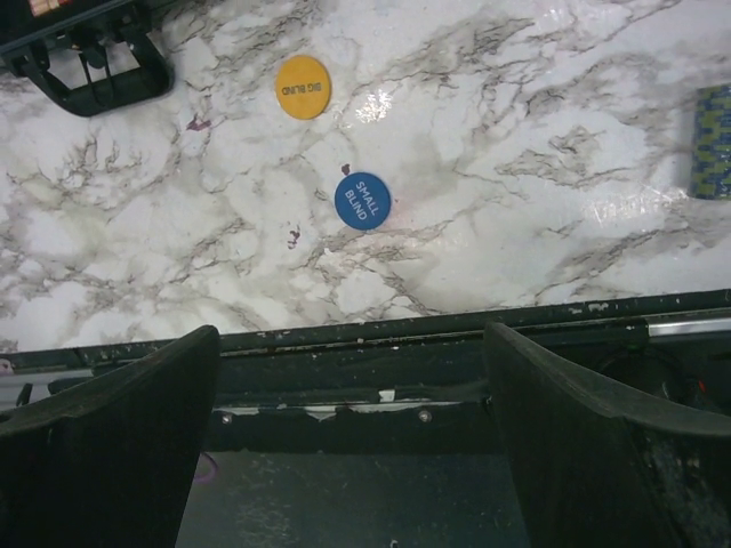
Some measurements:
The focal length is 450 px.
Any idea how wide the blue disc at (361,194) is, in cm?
4.8 centimeters.
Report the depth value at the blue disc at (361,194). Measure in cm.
37.6 centimeters.
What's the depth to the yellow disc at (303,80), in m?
0.357 meters.
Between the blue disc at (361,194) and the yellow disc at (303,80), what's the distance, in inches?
4.0 inches.
